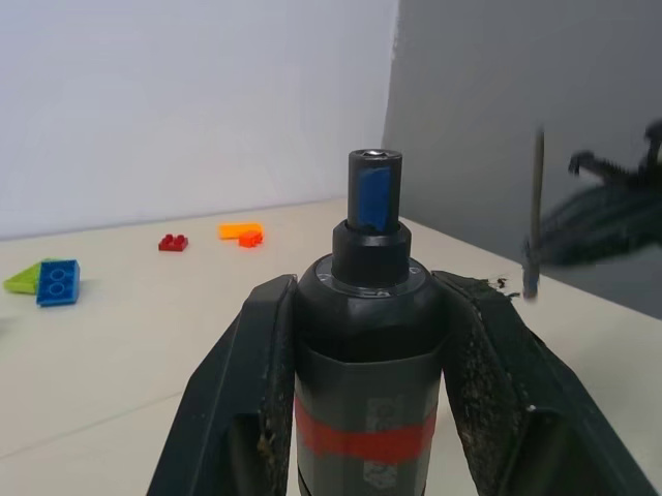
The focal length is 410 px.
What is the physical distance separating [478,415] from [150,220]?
25.60 inches

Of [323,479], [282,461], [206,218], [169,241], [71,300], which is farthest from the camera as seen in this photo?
[206,218]

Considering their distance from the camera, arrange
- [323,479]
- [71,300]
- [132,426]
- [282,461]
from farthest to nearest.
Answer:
[71,300]
[132,426]
[323,479]
[282,461]

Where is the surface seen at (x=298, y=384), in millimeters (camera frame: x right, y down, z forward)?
(-7, 30, 89)

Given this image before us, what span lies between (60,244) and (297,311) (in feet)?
1.861

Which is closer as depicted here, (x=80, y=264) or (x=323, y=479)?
(x=323, y=479)

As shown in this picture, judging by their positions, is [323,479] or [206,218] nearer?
[323,479]

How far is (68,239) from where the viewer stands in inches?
21.79

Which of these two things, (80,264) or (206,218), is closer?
(80,264)

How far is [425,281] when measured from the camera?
8.6 cm

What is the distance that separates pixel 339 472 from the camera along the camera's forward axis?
0.088 m

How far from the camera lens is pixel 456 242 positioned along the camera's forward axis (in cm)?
67.4

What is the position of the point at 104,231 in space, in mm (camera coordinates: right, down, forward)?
(-327, -26, 589)

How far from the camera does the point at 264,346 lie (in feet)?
0.223

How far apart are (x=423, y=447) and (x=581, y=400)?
4.0 centimetres

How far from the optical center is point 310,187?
2.654 feet

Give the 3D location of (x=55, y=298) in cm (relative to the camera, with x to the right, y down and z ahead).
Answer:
(-27.0, 4.7, 39.7)

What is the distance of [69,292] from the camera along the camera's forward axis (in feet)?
1.323

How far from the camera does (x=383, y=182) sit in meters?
0.079

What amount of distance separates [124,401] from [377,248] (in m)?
0.282

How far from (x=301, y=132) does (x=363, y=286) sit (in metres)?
0.714

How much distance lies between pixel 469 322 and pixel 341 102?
774 millimetres

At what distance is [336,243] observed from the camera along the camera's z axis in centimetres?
8.5
